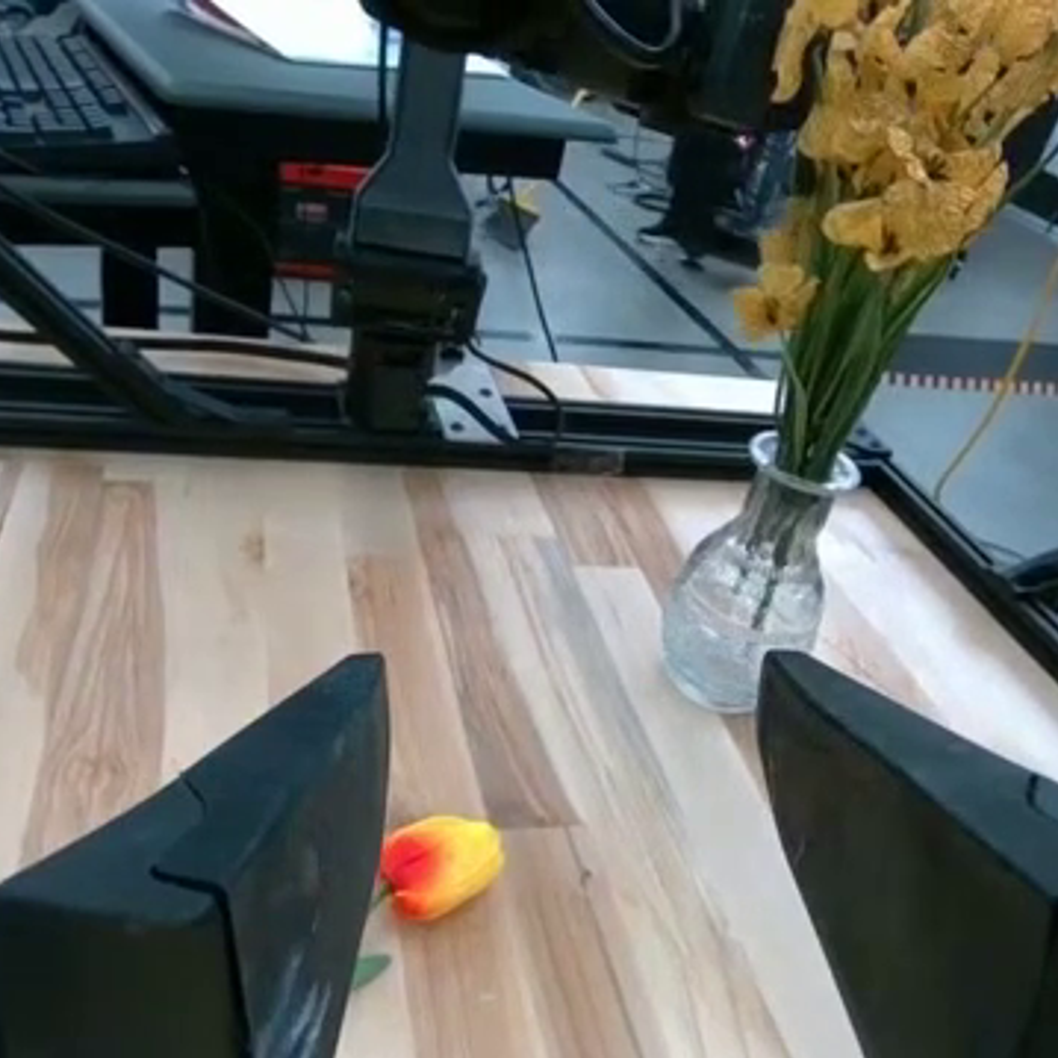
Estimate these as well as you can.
The orange tulip at (446, 856) — real length?
A: 4.5cm
B: 2.4cm
Answer: A
For a two-finger grasp, how wide is the orange tulip at (446, 856)?
A: 6.3cm
B: 25.8cm
C: 3.1cm
D: 12.8cm
Answer: C
What's the z-distance of the orange tulip at (446, 856) from the camera?
A: 144.2cm
B: 35.0cm
C: 71.0cm
D: 292.7cm
Answer: B
